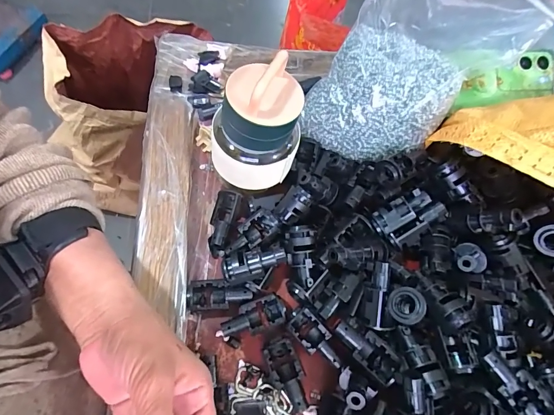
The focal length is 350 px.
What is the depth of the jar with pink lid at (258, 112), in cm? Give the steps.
Edge pixels: (280, 50), (265, 189)
Physical span ~ 11.6 cm
Span in the image = sqrt((280 - 265)**2 + (189 - 50)**2) = 140 px
Depth = focal length * physical span / span in the image = 350 * 11.6 / 140 = 29.0 cm
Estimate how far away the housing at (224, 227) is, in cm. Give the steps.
Edge pixels: (233, 190), (214, 258)
Physical span ~ 6.4 cm
Span in the image = sqrt((233 - 214)**2 + (258 - 190)**2) = 71 px
Depth = focal length * physical span / span in the image = 350 * 6.4 / 71 = 31.5 cm
